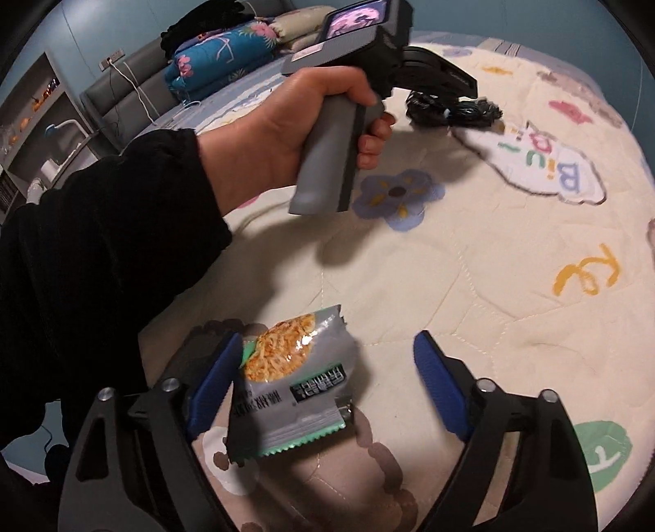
[INFO] grey snack wrapper position in the image: (294, 380)
[INFO] the point at (220, 132) vs the point at (291, 399) closest: the point at (291, 399)
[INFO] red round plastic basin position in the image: red round plastic basin not visible
[INFO] the quilt near (470, 266) depth (from camera): 15 cm
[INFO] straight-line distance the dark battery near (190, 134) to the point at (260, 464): dark battery not visible
[INFO] farther target (the point at (329, 118), the point at (483, 75)): the point at (483, 75)
